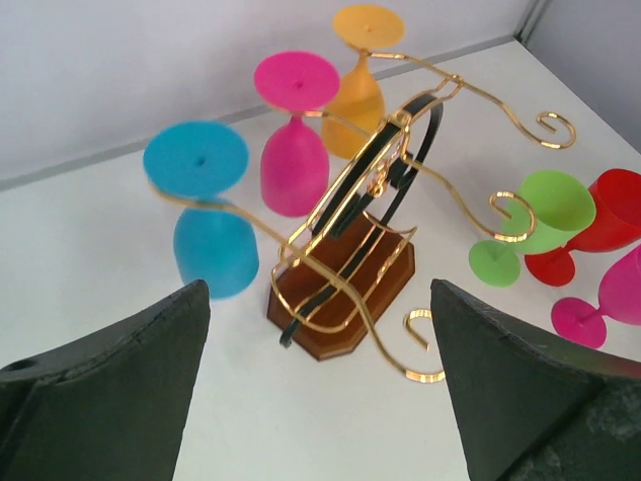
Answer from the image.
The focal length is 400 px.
estimated depth of point (x=236, y=393) = 476 mm
point (x=306, y=46) z distance from camera = 667 mm
estimated depth of point (x=128, y=191) = 614 mm
